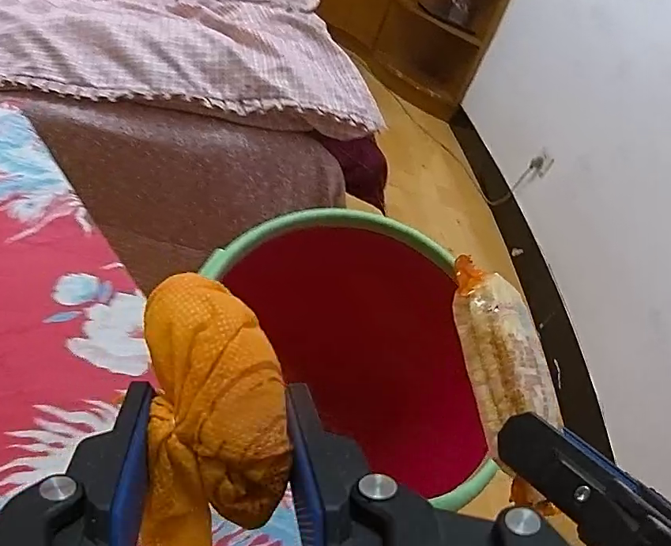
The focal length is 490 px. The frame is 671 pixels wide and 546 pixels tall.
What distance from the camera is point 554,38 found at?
156.4 centimetres

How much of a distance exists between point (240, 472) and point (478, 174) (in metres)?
2.020

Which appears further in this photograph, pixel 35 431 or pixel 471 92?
pixel 471 92

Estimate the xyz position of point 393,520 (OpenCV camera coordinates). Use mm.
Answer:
(11, 40, 72)

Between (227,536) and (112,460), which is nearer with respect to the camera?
(112,460)

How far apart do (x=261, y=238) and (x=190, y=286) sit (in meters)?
0.244

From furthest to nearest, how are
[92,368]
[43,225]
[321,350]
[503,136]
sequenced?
[503,136] → [321,350] → [43,225] → [92,368]

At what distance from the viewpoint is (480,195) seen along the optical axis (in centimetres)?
187.4

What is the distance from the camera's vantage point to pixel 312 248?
1.291ft

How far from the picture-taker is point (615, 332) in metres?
1.104

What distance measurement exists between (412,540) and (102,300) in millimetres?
219

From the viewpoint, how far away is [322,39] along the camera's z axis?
0.690 metres

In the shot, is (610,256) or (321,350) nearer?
(321,350)

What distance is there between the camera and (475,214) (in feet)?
5.733

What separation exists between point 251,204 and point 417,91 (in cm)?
189.7

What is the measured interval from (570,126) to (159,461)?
1664 mm

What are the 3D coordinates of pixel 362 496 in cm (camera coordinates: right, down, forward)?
(0.6, 3.8, 7.9)

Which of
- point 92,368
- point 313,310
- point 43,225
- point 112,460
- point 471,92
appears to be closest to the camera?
point 112,460

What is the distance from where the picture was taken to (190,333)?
0.101 m

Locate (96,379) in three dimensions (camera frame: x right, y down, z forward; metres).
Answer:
(-0.110, 0.051, 0.204)

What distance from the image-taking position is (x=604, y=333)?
44.97 inches

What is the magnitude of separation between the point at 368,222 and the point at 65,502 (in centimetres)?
34.5

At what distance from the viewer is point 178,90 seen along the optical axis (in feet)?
1.890
